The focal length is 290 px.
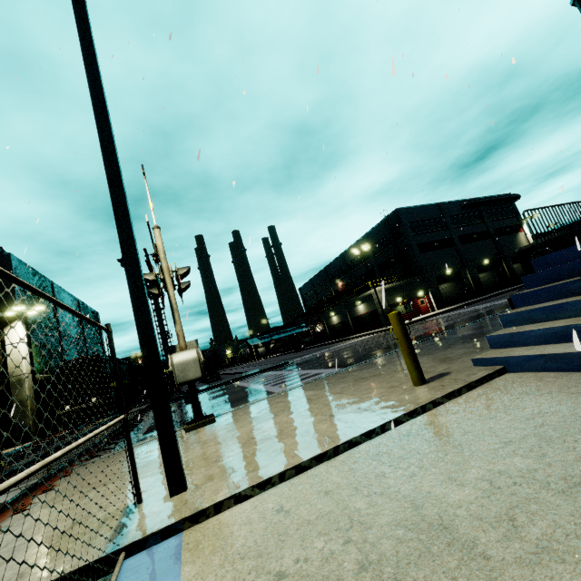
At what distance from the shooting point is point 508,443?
2.38 metres

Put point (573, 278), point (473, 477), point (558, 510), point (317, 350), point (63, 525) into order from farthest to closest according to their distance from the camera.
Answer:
point (317, 350) → point (573, 278) → point (63, 525) → point (473, 477) → point (558, 510)

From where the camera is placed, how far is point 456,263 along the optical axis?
41188mm

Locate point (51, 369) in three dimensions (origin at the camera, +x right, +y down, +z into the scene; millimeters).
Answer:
(-22156, 7273, 26906)

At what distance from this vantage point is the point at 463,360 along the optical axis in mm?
5328

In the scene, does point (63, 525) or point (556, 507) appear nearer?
point (556, 507)

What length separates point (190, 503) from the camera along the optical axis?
9.30ft

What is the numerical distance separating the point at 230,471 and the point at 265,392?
8.19 metres

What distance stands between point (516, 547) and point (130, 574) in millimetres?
2580

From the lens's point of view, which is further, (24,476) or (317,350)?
(317,350)

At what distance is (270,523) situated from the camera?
7.48ft

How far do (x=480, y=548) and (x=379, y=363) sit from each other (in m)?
6.78

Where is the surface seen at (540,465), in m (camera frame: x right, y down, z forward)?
(1.72, 1.20, 2.00)

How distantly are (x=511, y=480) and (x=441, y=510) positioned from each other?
53 centimetres

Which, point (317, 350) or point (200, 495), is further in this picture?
point (317, 350)

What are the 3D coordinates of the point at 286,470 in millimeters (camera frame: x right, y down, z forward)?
(-41, 1825, 2941)

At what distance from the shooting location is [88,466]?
241 inches

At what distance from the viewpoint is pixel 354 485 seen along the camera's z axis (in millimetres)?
2461

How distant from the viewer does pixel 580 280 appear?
14.5 ft

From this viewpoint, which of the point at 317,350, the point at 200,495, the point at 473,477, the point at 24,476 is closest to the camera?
the point at 24,476

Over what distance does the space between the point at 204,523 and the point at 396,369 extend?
504cm

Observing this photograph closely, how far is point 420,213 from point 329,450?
4453 centimetres

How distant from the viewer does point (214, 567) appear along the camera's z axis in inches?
77.4
